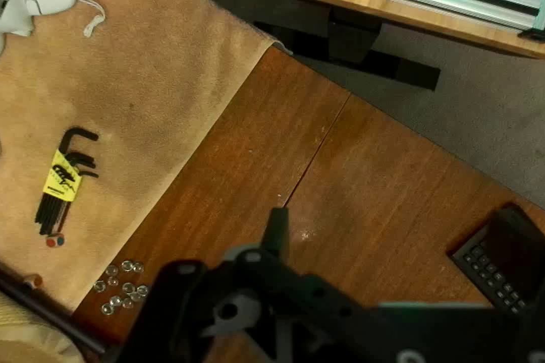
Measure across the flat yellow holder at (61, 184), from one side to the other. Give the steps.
Real size ≈ 6.1 cm
Edges: (57, 197), (69, 163)
Size in the image = √((69 − 57)² + (197 − 163)²) = 36 px
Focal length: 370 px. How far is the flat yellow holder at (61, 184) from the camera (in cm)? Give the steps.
Depth = focal length × real size ÷ size in the image = 370 × 6.1 ÷ 36 = 62.7 cm
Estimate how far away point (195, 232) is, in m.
0.631
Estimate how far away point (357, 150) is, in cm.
59.8
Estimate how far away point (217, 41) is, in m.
0.573
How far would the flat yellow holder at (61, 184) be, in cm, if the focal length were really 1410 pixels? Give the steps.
Depth = focal length × real size ÷ size in the image = 1410 × 6.1 ÷ 36 = 238.9 cm
